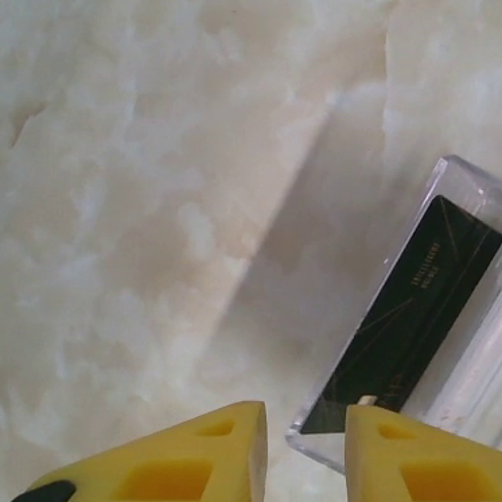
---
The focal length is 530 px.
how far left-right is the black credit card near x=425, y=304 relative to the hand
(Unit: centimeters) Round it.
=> right: 4
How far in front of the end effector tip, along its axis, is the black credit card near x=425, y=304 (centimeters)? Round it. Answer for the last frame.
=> 8
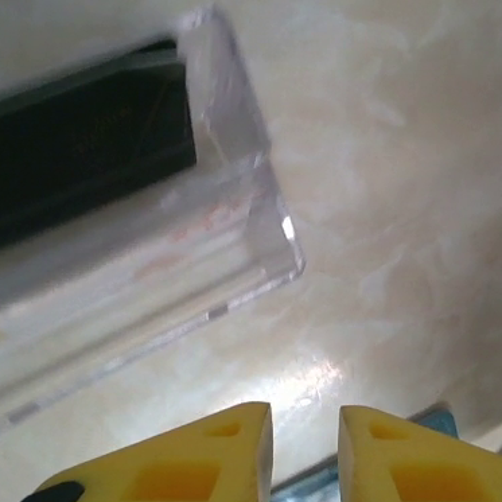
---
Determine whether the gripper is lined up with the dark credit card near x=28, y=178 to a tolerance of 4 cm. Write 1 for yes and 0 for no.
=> 0
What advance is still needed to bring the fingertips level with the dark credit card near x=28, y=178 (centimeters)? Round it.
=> 4
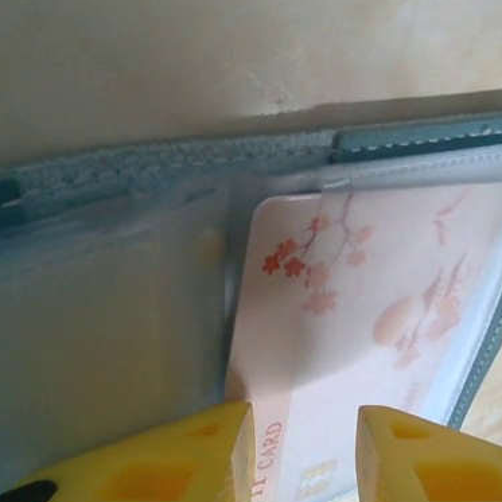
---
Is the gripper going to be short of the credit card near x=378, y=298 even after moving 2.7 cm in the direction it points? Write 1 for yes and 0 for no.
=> 0
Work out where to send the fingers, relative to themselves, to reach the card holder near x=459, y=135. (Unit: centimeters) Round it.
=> right: 3, then up: 5, then forward: 2
